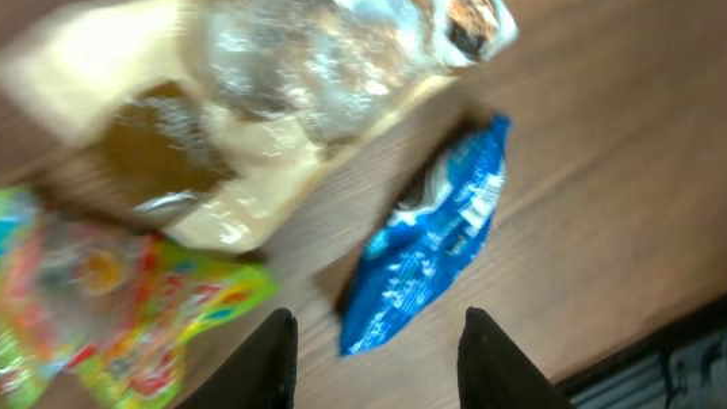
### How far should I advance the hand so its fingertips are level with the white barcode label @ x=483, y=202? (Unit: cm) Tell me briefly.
The white barcode label @ x=483, y=202: 16.0 cm.

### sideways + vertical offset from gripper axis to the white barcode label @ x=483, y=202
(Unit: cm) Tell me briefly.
It's 6.7 cm to the right and 5.7 cm down.

